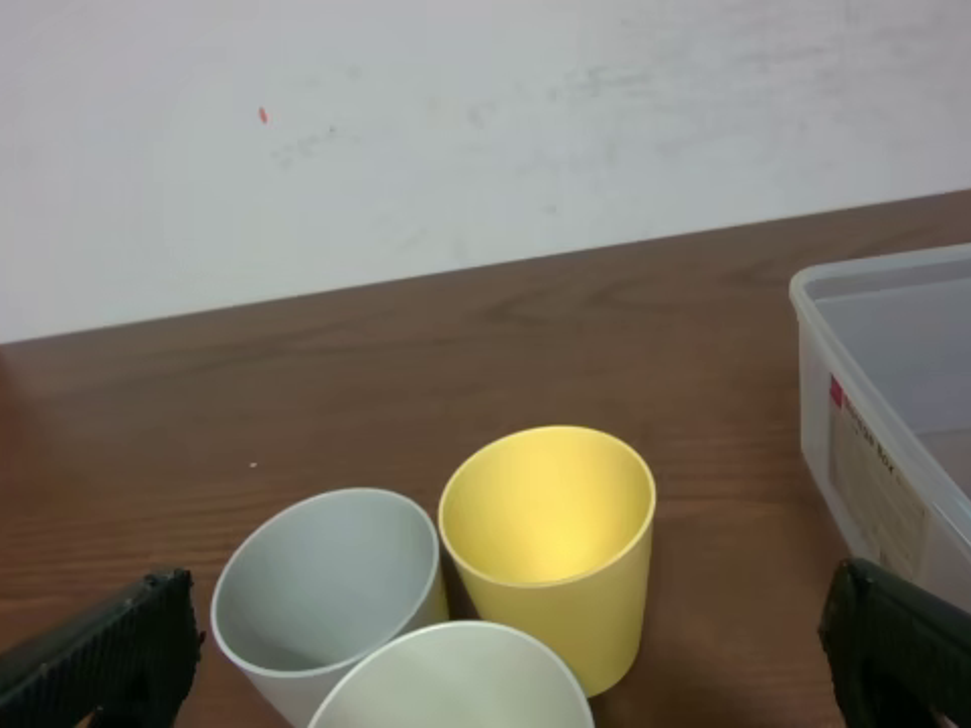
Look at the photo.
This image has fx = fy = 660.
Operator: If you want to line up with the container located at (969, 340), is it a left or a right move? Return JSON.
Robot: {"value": "right"}
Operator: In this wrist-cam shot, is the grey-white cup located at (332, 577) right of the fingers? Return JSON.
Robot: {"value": false}
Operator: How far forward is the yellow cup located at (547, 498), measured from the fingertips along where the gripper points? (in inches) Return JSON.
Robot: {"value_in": 5.9}
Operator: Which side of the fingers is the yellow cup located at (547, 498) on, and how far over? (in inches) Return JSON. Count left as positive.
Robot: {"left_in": -0.8}
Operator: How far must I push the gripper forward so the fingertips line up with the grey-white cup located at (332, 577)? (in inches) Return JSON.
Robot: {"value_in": 5.0}
